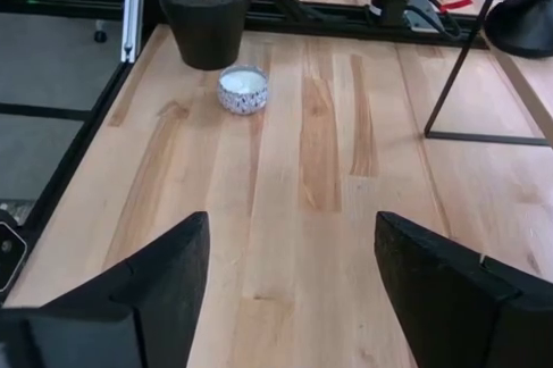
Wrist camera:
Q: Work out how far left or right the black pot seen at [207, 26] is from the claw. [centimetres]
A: With respect to the gripper tips, the lateral displacement of the black pot seen at [207, 26] is 8.1 centimetres left.
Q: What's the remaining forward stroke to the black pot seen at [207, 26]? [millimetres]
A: The gripper's remaining advance to be level with the black pot seen at [207, 26] is 382 millimetres.
